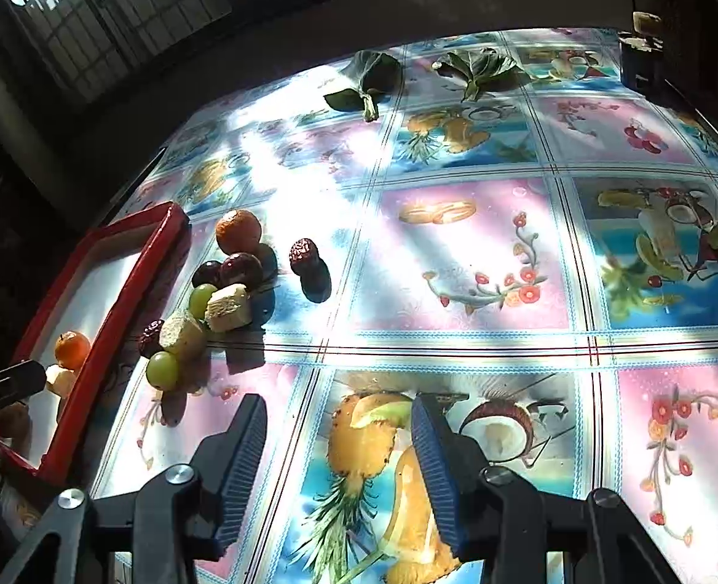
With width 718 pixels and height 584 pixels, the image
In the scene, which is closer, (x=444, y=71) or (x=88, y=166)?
(x=444, y=71)

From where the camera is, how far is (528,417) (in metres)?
0.146

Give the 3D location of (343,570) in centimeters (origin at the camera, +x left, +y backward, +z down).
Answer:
(0.5, -12.6, 11.4)

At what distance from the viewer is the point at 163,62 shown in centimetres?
124.9

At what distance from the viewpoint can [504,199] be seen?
0.769 ft

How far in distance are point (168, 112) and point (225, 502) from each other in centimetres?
175.8

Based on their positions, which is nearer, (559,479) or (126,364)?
(559,479)

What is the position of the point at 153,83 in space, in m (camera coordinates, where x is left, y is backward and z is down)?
(0.871, -1.287, -0.923)

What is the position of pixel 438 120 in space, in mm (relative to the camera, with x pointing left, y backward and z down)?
(-77, -330, -163)

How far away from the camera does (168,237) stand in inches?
12.70

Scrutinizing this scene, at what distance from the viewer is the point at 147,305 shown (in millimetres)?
293

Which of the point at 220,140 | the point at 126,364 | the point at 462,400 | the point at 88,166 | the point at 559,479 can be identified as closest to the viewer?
the point at 559,479

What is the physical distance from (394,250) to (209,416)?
0.494ft

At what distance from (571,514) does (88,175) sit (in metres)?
2.284

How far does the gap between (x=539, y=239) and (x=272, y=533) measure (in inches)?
8.36

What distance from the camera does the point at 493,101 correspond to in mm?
330

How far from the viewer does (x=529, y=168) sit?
24.7 cm

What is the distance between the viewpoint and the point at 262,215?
314mm

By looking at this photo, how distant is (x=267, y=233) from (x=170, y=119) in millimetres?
1525

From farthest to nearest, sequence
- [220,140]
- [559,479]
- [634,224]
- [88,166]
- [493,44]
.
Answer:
1. [88,166]
2. [220,140]
3. [493,44]
4. [634,224]
5. [559,479]

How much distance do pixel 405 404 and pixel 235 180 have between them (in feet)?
1.040

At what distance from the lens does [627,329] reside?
0.497ft

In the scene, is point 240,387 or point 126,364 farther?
point 126,364
